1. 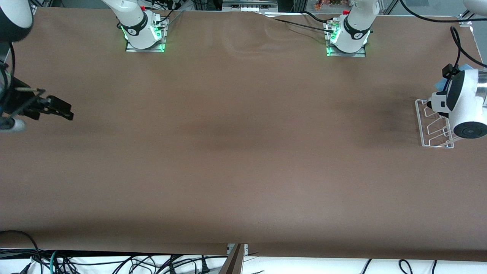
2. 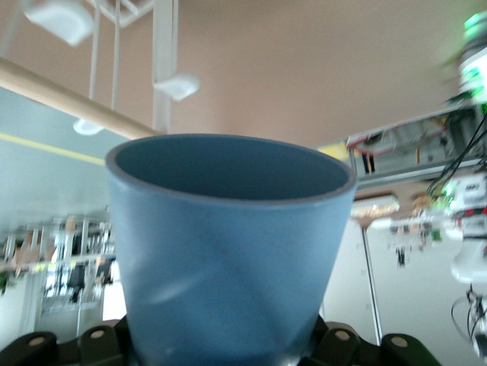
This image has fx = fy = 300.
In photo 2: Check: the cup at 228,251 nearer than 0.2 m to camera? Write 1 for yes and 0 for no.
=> 1
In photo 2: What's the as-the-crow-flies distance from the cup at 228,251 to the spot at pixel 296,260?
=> 0.020 m
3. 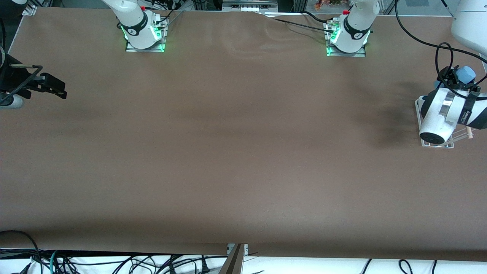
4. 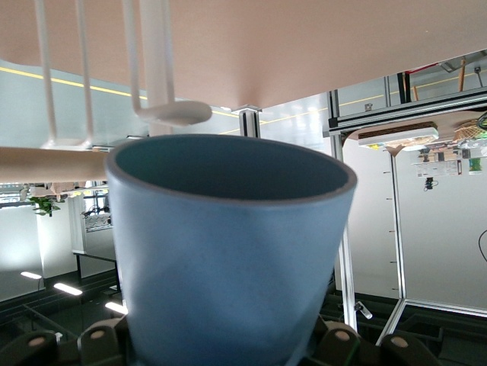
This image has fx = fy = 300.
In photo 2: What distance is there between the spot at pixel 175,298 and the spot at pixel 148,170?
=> 0.053 m
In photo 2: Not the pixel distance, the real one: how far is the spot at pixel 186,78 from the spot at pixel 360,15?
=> 0.264 m
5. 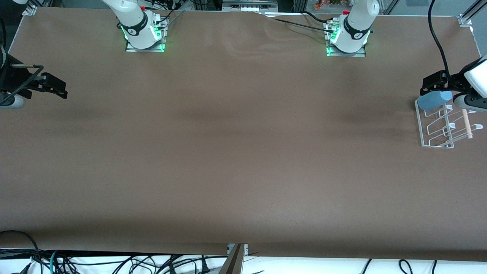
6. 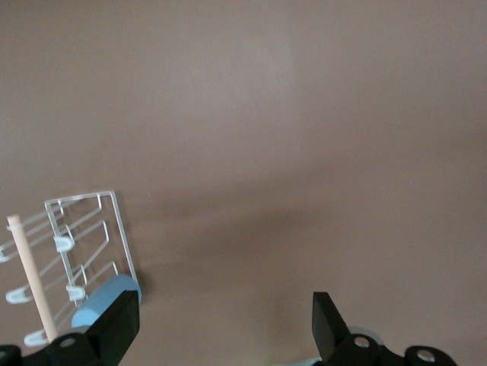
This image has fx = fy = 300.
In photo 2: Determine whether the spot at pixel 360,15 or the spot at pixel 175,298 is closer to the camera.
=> the spot at pixel 175,298
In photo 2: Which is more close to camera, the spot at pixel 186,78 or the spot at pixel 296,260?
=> the spot at pixel 296,260
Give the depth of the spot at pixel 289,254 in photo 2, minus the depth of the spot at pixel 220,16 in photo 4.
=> -0.235 m
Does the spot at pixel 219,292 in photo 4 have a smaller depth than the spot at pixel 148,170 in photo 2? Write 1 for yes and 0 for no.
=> 1
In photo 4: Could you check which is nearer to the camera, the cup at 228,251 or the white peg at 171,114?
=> the cup
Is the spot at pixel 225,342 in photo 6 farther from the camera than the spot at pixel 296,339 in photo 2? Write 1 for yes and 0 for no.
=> 1
